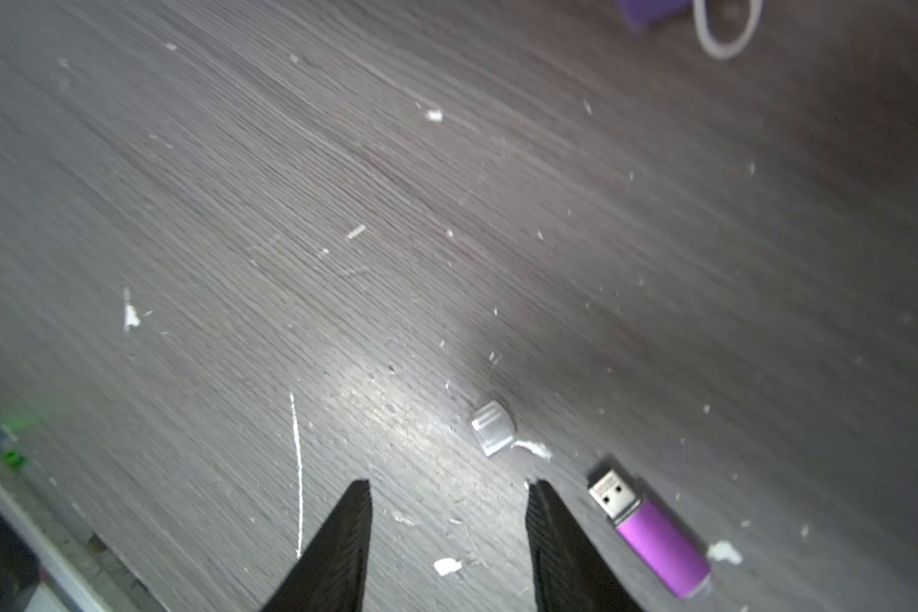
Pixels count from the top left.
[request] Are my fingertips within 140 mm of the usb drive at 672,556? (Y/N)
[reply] Y
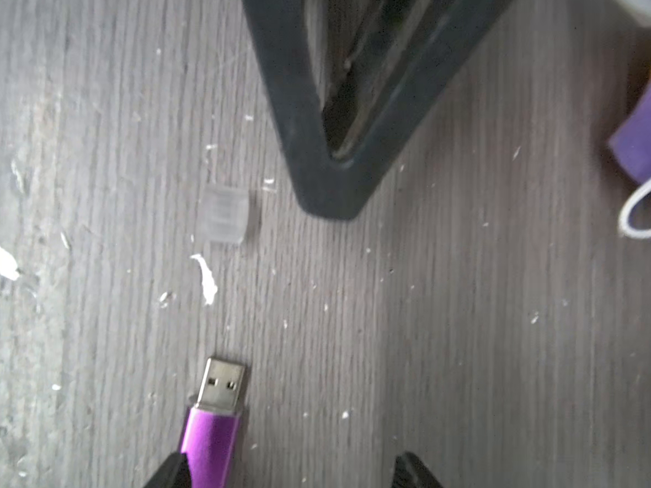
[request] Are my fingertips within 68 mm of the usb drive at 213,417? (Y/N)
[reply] Y
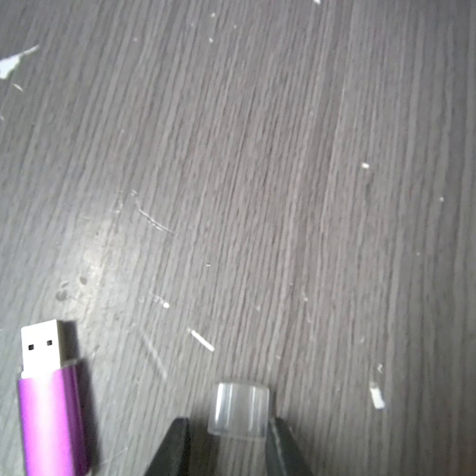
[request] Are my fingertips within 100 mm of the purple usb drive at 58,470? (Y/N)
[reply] Y
